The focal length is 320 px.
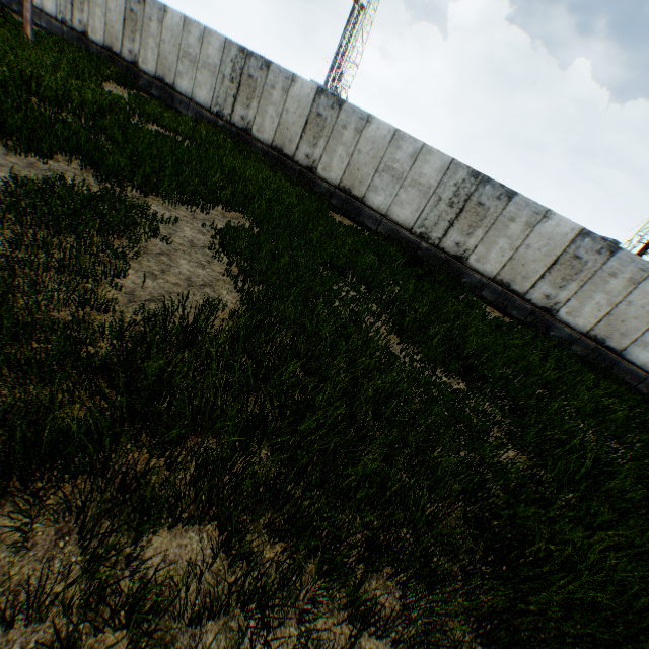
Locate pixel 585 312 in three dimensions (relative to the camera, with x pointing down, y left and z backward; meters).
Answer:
(-0.41, -9.28, -11.53)

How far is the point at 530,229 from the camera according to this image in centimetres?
1144

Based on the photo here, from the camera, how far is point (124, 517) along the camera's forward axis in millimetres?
2465

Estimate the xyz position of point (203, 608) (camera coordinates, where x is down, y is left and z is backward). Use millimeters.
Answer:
(1828, 779, -2086)

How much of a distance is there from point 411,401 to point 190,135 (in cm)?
1298

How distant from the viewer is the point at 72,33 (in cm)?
1711

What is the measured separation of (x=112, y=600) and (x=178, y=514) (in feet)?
1.89

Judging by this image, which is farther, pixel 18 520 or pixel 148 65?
pixel 148 65

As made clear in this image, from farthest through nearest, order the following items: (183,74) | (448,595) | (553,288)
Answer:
(183,74) → (553,288) → (448,595)

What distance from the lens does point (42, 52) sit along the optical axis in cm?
1220

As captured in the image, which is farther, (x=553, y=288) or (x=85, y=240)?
(x=553, y=288)

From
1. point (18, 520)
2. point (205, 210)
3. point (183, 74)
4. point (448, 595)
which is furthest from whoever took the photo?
point (183, 74)

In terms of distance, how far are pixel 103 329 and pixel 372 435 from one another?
3317 millimetres

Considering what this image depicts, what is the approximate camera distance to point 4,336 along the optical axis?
2.93 m

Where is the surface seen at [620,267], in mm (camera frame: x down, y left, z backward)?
(-1897, -9785, -10742)

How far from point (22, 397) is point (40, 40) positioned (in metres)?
18.9

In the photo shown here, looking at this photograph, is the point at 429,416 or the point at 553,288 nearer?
the point at 429,416

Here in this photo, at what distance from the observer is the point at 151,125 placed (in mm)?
12180

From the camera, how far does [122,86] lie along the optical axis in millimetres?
14789

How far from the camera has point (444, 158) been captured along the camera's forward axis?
11.9m

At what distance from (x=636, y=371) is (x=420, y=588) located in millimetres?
13295

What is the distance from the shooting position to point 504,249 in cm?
1197

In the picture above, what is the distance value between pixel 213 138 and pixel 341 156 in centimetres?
524
